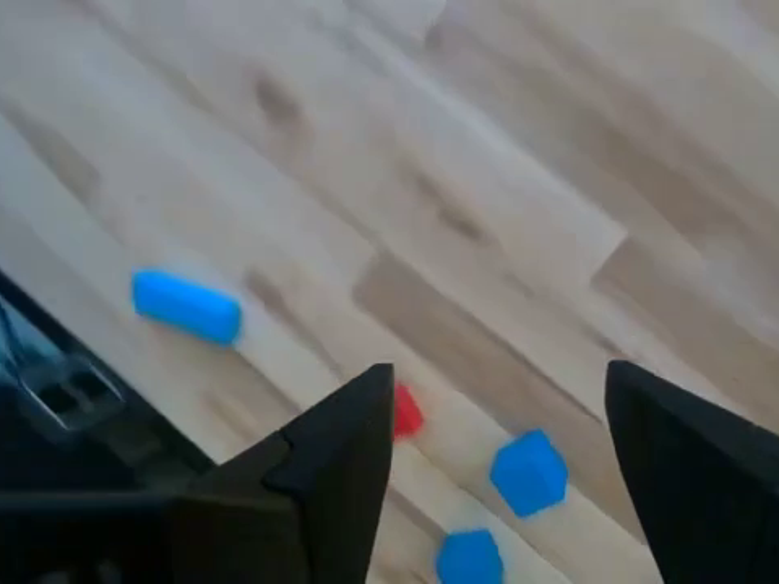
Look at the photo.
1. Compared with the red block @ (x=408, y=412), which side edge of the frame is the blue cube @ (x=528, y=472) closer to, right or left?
Right.
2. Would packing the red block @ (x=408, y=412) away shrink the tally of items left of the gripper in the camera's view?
Yes.
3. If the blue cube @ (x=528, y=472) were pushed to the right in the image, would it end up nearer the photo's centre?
No.
